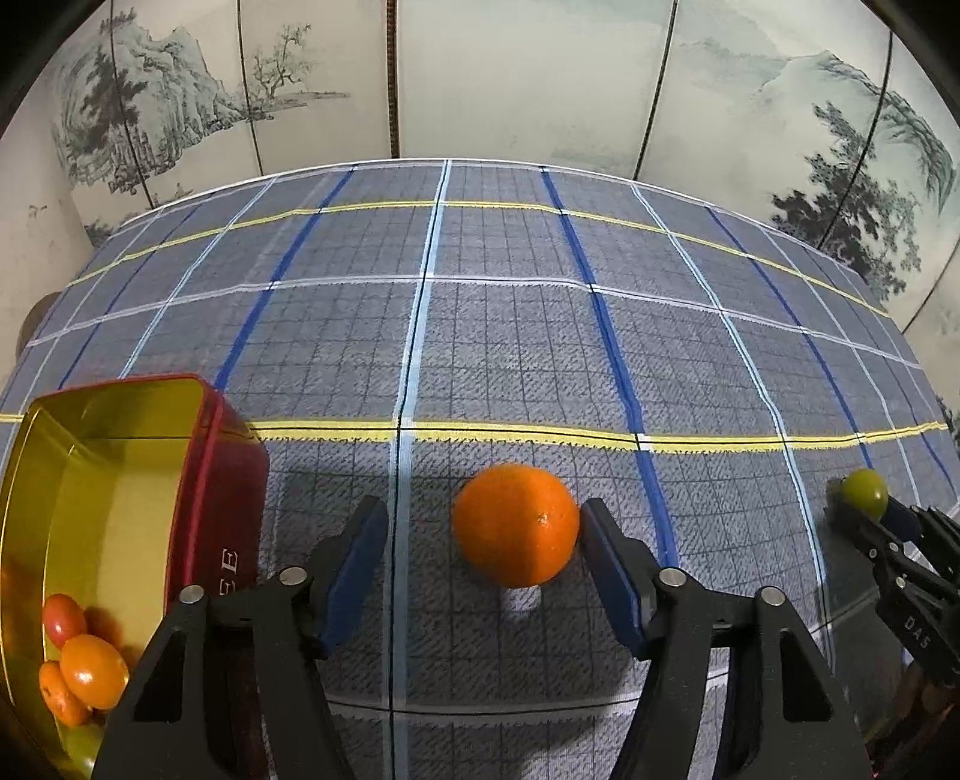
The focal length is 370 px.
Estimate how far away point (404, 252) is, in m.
0.23
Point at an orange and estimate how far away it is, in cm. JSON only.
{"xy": [515, 515], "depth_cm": 10.2}
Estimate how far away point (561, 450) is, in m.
0.15
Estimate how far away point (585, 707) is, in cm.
9.3
